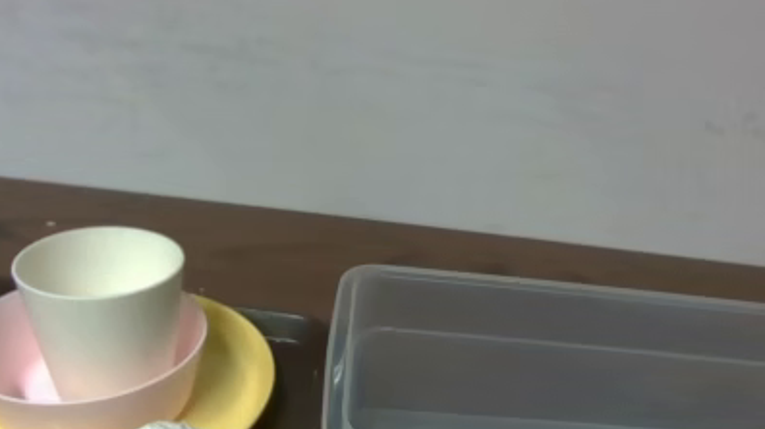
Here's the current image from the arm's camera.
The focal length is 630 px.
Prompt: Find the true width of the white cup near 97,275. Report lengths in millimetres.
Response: About 70 millimetres.

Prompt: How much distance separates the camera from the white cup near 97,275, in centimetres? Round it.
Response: Estimated at 32 centimetres.

